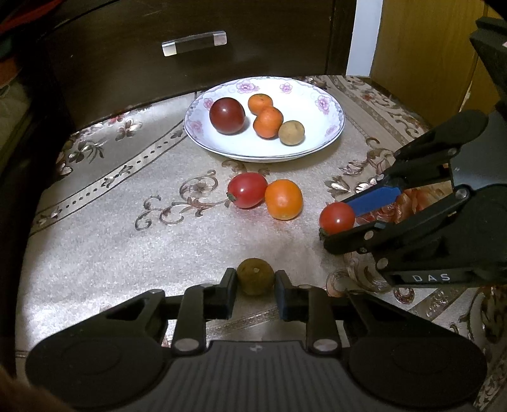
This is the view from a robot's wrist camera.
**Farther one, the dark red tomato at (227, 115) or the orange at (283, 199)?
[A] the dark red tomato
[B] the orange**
A

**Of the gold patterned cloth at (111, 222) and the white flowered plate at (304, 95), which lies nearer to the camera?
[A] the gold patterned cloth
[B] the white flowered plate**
A

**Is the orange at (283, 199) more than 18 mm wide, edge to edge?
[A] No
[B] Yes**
B

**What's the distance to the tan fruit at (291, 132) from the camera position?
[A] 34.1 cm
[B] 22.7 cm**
B

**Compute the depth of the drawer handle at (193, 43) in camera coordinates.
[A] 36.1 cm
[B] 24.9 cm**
B

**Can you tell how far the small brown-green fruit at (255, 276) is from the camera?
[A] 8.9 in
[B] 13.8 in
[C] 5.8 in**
C

